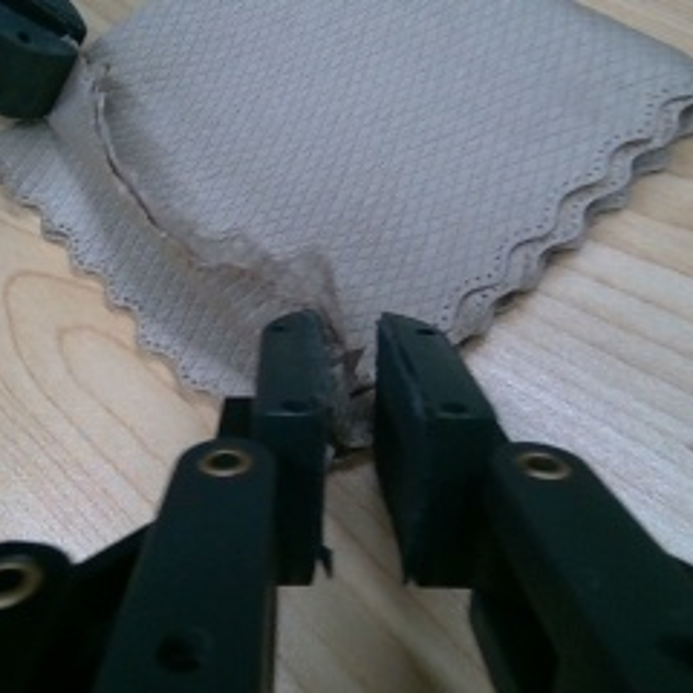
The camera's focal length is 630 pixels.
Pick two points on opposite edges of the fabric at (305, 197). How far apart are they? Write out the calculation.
Real span ≈ 13.5 cm
Endpoints: (18, 197), (625, 197)
Span in the image = 625 − 18 = 607 px
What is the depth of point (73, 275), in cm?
14.1
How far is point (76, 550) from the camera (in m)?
0.112
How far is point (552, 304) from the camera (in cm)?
12.0
